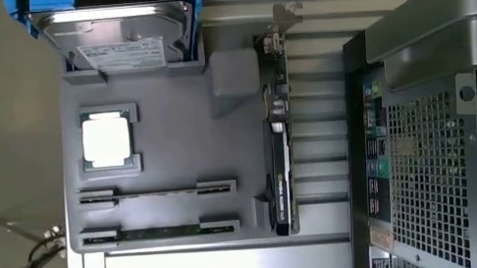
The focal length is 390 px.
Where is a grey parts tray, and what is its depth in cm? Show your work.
Position in the image: (200, 159)
Endpoints: (158, 76), (171, 244)
Span in the image = √((171 - 158)² + (244 - 76)²) = 169 px
Real span ≈ 15.9 cm
Depth = focal length · real span / span in the image = 390 · 15.9 / 169 = 36.7 cm
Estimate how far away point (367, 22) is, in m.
0.382
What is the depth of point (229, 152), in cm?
37.0
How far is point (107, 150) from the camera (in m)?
0.357
